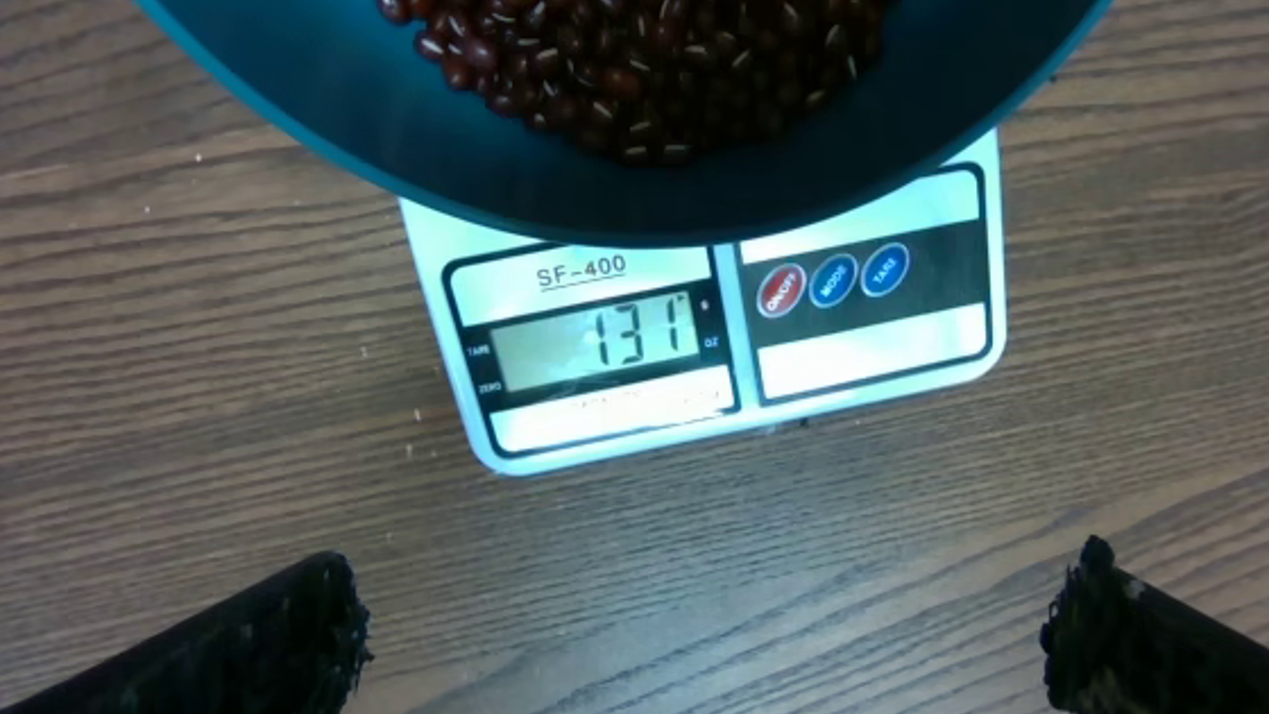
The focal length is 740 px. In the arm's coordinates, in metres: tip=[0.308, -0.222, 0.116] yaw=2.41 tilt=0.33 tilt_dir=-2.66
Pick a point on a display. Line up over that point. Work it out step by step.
Display: pixel (599, 341)
Where the gripper would land: (674, 401)
Offset right in the picture ≈ -0.020 m
Offset up in the picture ≈ 0.017 m
Picture right, in the arm's axes = (cos(yaw), sin(yaw)) = (cos(2.41), sin(2.41)) = (-0.744, 0.668)
Picture up, in the arm's axes = (-sin(yaw), cos(yaw)) = (-0.668, -0.744)
Move = offset right × picture right + offset up × picture up = -0.020 × (-0.744, 0.668) + 0.017 × (-0.668, -0.744) = (0.004, -0.026) m
New position = tip + move = (0.308, -0.222) + (0.004, -0.026) = (0.312, -0.248) m
Distance to move = √(0.004² + (-0.026)²) = 0.026 m
Lined up to begin with (within 0.02 m)? 0.026 ≥ 0.02, so no
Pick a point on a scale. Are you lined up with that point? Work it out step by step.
Scale: pixel (869, 359)
Where the gripper would land: (674, 401)
Offset right in the picture ≈ 0.054 m
Offset up in the picture ≈ 0.011 m
Picture right, in the arm's axes = (cos(yaw), sin(yaw)) = (cos(2.41), sin(2.41)) = (-0.744, 0.668)
Picture up, in the arm's axes = (-sin(yaw), cos(yaw)) = (-0.668, -0.744)
Move = offset right × picture right + offset up × picture up = 0.054 × (-0.744, 0.668) + 0.011 × (-0.668, -0.744) = (-0.048, 0.028) m
New position = tip + move = (0.308, -0.222) + (-0.048, 0.028) = (0.260, -0.194) m
Distance to move = √((-0.048)² + 0.028²) = 0.056 m
Lined up (within 0.02 m)? 0.056 ≥ 0.02, so no
